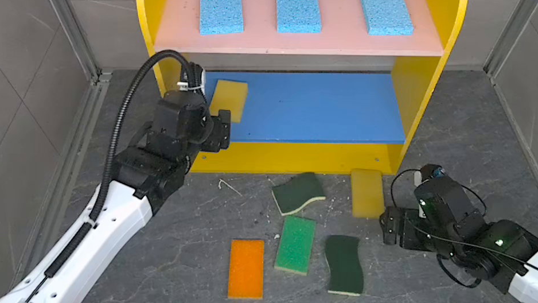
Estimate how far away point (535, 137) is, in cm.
110.7
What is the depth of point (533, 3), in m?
1.061
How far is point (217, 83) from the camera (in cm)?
96.5
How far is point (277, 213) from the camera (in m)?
0.945
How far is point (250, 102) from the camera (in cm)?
96.7
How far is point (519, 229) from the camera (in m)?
0.560
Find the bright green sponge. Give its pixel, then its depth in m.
(295, 251), 0.871 m
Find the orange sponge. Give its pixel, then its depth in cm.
(246, 260), 86.5 cm
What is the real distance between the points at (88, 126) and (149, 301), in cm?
52.0
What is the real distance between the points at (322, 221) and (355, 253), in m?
0.099
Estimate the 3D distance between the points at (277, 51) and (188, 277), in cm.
50.6
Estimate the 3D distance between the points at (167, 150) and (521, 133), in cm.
100.2
